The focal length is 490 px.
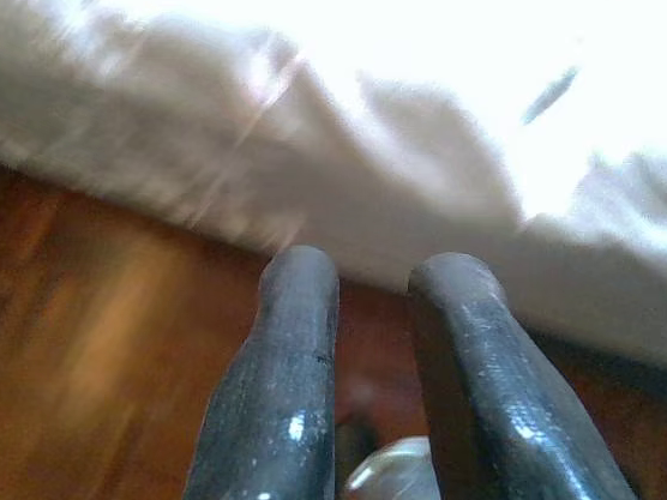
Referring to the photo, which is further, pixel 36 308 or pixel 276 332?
pixel 36 308

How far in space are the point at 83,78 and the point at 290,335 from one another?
12.97 inches

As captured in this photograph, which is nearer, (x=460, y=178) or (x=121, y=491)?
(x=460, y=178)

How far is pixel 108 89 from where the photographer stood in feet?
1.06

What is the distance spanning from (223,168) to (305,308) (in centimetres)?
28.9

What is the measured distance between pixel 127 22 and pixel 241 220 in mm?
171

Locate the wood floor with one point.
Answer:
(58,357)

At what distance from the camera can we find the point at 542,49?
310mm

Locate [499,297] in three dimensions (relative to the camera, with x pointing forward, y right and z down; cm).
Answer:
(7.9, 2.7, 0.8)

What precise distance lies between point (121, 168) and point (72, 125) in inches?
2.10

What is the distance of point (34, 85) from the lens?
0.33m

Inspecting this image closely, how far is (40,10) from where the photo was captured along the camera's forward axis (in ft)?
1.03

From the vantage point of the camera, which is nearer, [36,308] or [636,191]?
[636,191]

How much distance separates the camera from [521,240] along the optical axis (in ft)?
1.00

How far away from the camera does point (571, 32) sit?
313mm

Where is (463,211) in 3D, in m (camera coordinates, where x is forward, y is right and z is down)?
(0.306, 0.083, -0.024)

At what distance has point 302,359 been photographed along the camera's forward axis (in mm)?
64

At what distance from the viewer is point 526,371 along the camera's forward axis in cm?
6.2
